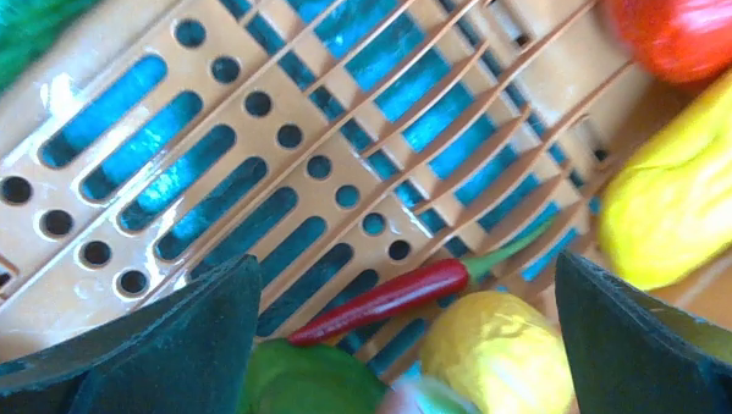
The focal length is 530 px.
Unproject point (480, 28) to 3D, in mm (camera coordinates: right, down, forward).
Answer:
(44, -68, 196)

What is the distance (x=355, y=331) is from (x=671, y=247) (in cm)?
12.5

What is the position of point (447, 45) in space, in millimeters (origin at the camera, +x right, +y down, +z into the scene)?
(31, -61, 196)

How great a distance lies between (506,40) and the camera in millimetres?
200

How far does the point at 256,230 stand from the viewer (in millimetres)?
201

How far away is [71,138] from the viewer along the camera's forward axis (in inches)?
7.12

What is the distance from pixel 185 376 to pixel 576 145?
176 millimetres

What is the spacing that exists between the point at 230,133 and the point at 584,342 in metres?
0.134

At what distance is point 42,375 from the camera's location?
0.074 metres

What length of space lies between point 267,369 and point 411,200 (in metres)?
0.082

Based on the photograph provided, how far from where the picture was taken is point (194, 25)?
17.9 centimetres

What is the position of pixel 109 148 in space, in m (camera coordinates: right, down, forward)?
(-0.085, -0.020, 0.184)

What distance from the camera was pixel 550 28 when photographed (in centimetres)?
20.1

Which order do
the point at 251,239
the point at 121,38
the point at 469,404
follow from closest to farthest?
the point at 469,404
the point at 121,38
the point at 251,239

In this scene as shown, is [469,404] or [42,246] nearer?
[469,404]

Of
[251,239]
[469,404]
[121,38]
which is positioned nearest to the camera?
[469,404]

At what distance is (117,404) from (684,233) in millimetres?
181

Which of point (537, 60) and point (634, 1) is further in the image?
point (537, 60)

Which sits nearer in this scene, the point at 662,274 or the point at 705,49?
the point at 705,49

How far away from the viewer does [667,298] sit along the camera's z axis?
0.208m

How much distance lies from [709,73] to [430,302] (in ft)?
0.437

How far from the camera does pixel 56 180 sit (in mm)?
183

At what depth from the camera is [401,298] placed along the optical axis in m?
0.206
